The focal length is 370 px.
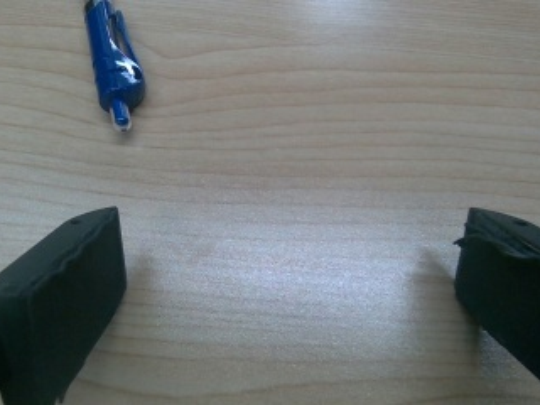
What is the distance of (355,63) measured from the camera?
139 millimetres

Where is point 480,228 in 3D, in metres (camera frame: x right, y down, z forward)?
(0.045, 0.006, 0.081)

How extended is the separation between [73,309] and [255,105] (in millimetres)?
89

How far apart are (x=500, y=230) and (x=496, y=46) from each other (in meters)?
0.10

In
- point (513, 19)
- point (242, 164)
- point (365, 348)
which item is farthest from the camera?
point (513, 19)

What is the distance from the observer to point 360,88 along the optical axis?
5.26 inches

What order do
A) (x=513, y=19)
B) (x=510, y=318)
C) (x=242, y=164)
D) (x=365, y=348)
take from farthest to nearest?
(x=513, y=19)
(x=242, y=164)
(x=365, y=348)
(x=510, y=318)

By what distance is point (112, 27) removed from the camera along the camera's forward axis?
0.439 feet

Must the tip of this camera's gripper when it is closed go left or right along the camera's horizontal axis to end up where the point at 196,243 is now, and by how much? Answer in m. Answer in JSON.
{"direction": "left", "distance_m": 0.026}

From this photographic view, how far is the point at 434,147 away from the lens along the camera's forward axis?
12.3 cm

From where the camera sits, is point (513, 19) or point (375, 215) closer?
point (375, 215)

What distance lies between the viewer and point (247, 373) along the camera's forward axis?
3.54 inches

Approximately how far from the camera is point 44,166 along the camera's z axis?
11.5 cm

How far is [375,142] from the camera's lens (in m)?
0.12

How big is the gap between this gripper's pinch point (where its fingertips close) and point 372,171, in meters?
0.03

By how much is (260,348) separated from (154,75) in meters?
0.10

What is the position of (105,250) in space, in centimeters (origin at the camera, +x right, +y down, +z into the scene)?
(-3.4, 1.0, 7.5)

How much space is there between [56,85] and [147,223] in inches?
2.71

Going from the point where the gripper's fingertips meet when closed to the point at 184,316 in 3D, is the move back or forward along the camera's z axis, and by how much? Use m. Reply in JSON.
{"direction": "back", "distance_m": 0.017}

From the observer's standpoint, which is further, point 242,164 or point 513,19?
point 513,19

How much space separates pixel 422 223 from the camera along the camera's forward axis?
11.0 cm

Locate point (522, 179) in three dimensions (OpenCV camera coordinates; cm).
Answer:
(8.0, -0.7, 11.8)

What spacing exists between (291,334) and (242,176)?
1.94 inches

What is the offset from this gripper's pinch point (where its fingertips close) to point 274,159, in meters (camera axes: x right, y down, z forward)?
(-0.004, -0.020, 0.006)

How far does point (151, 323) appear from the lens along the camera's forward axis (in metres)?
0.09

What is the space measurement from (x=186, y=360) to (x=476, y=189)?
99 millimetres
